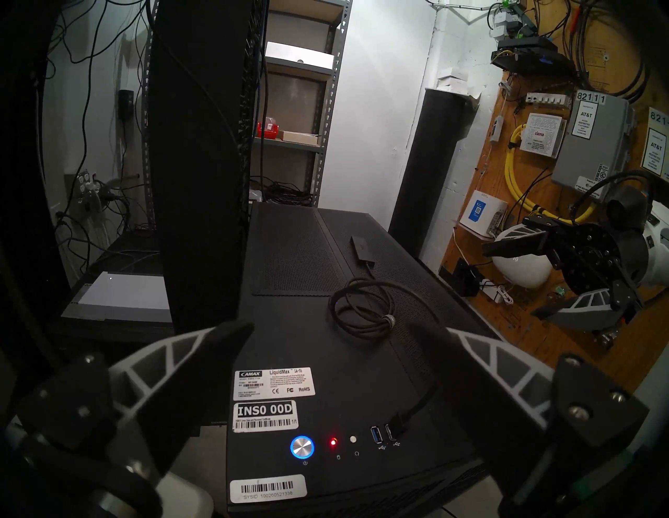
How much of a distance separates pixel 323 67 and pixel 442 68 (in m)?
0.85

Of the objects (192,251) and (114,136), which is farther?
(114,136)

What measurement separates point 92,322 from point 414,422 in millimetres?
876

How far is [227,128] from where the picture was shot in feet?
1.18

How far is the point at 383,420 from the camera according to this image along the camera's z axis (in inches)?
8.10

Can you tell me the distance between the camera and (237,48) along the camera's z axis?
312mm

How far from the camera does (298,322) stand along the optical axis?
296 millimetres

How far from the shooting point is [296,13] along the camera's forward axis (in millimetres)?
1214

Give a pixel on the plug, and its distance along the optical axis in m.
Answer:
(397, 428), 0.193 m

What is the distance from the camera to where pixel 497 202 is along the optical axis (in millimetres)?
1179

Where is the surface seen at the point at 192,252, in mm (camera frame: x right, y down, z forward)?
(-254, -8, 444)

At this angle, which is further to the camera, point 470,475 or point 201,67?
point 201,67

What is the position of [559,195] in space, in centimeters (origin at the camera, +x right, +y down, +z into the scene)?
(93.5, -25.0, 90.4)

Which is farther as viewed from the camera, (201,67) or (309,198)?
(309,198)

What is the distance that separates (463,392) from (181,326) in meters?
0.59

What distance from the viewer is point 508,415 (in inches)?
2.13

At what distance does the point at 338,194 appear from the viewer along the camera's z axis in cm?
183.7

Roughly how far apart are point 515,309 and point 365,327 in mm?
1184

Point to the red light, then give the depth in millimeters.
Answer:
(333, 442), 183 millimeters
